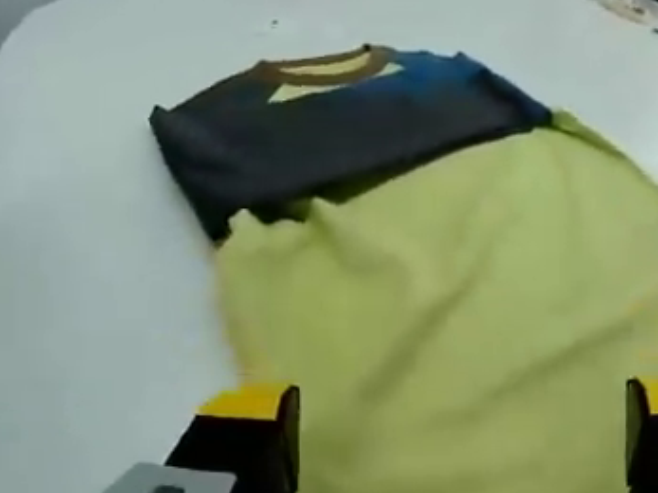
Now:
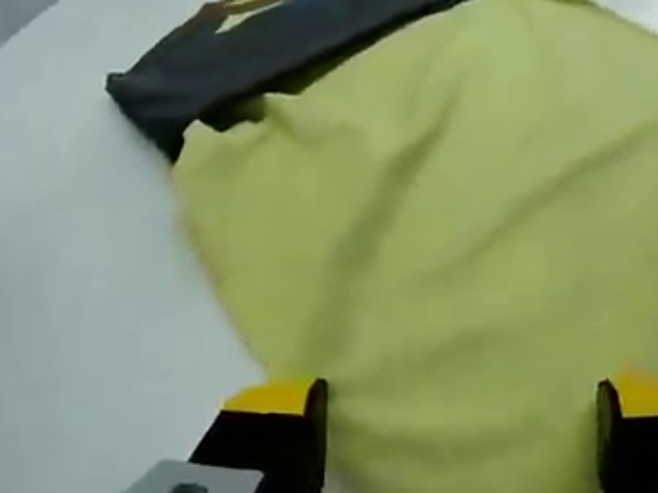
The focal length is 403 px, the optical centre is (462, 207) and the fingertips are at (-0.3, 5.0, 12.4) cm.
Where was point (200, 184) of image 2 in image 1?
[241, 282]
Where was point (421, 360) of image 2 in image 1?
[423, 488]
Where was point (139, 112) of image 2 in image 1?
[183, 172]
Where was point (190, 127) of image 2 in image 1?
[237, 216]
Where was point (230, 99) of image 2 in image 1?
[280, 197]
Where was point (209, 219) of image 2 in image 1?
[248, 321]
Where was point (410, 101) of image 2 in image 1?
[450, 238]
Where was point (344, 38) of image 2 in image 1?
[396, 156]
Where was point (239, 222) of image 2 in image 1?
[275, 331]
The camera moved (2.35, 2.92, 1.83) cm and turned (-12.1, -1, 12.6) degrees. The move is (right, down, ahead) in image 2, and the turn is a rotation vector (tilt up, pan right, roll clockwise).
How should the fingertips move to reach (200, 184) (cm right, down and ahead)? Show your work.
Match in image 1: (241, 282)
Lens distortion: too large to triangulate
Depth ≈ 14.7 cm
Right of the camera ≈ -11.3 cm
Down from the camera ≈ -1.0 cm
From the fingertips = (right, down, depth) - fingertips = (-11.3, -1.0, 14.7) - (-0.3, 5.0, 12.4) = (-11.0, -6.0, 2.3) cm
Between the fingers? no
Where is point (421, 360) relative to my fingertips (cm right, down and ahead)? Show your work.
Match in image 1: (423, 488)
Lens distortion: too large to triangulate
Depth ≈ 12.9 cm
Right of the camera ≈ -1.4 cm
Down from the camera ≈ 5.2 cm
From the fingertips = (right, down, depth) - fingertips = (-1.4, 5.2, 12.9) - (-0.3, 5.0, 12.4) = (-1.1, 0.2, 0.5) cm
Between the fingers? yes
